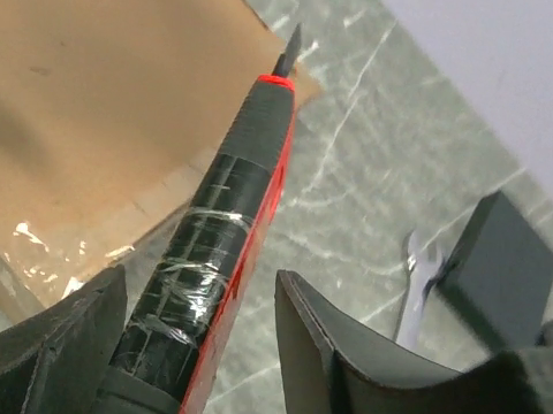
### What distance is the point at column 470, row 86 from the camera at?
It's roughly 63.6 cm from the lens.

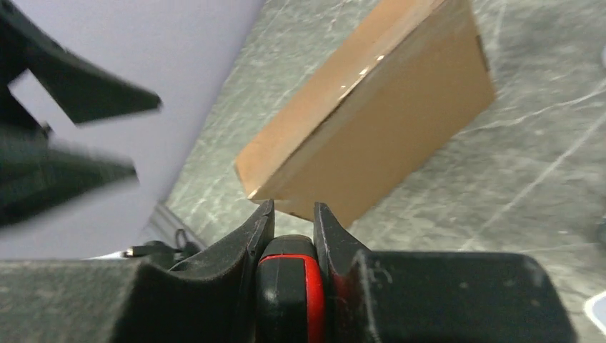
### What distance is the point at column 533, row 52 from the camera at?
It's roughly 36.3 cm from the lens.

